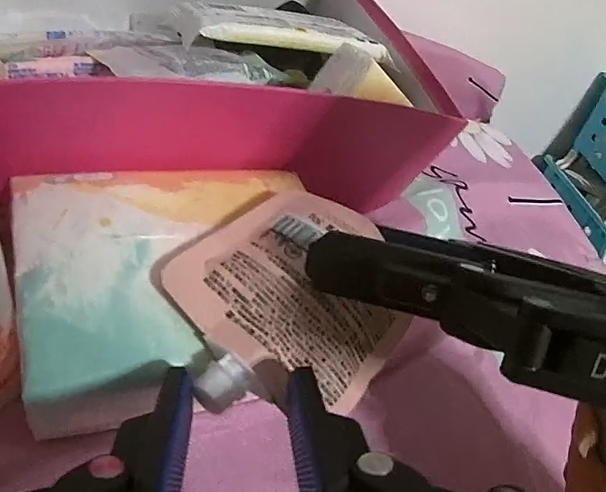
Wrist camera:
<question>Length of the straight line joining the point at (380, 275) and the point at (368, 309)?
A. 1.5 cm B. 2.6 cm</question>
<answer>B.</answer>
<question>Looking at this photo, what's the depth of the point at (195, 304)?
A. 13.4 cm B. 34.1 cm C. 21.4 cm</question>
<answer>A.</answer>
<question>Checking: how far is the point at (368, 309) from my camera right now?
A. 25.8 cm B. 15.1 cm</question>
<answer>B.</answer>
<question>What's the depth of the point at (265, 137) in this frame?
A. 27.7 cm B. 64.4 cm C. 18.2 cm D. 42.2 cm</question>
<answer>C.</answer>
<question>Compute the depth of the point at (155, 212) in camera coordinates.
A. 15.0 cm B. 27.5 cm</question>
<answer>A.</answer>
<question>what depth is the point at (380, 275) at
A. 12.9 cm B. 61.2 cm C. 28.1 cm D. 133.4 cm</question>
<answer>A.</answer>
<question>Tell me if the point at (466, 301) is nearer to the camera than 24 cm.
A. No B. Yes</question>
<answer>B.</answer>
